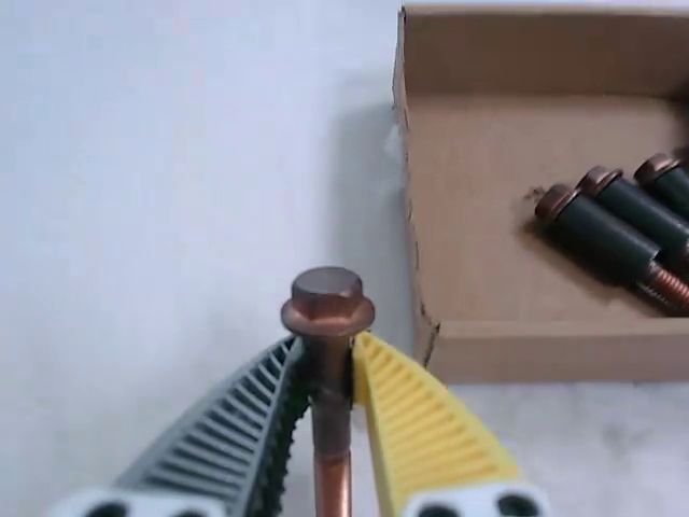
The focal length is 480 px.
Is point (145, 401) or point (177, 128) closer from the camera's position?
point (145, 401)

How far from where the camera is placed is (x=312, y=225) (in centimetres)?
20.2

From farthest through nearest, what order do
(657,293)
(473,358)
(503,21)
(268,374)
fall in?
(503,21)
(657,293)
(473,358)
(268,374)

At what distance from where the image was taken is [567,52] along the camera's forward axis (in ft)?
0.74

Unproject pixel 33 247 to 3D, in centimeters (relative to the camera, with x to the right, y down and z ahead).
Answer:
(-12.5, -0.5, 19.5)

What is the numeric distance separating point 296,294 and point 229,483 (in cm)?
4.2

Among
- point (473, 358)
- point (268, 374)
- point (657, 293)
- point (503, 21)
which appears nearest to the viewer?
point (268, 374)

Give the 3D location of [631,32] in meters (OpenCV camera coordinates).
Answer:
(0.128, -0.102, 0.218)

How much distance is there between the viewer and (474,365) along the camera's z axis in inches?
5.97

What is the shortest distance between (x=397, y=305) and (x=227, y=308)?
0.209ft

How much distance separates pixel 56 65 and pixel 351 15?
0.16 meters

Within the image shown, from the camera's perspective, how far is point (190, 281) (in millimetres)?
187

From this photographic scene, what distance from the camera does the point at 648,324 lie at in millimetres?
132

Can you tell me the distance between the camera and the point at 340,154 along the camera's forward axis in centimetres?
22.4

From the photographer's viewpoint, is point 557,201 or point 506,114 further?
point 506,114

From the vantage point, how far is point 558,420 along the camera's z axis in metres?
0.16

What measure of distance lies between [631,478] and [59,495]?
6.86 inches

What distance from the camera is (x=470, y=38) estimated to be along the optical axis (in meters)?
0.22

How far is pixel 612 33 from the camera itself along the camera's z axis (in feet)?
0.72

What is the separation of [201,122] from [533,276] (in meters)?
0.17

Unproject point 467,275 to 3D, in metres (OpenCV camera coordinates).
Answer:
(0.047, 0.006, 0.187)

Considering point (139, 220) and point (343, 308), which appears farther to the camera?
point (139, 220)

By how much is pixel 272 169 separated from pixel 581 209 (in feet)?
0.42
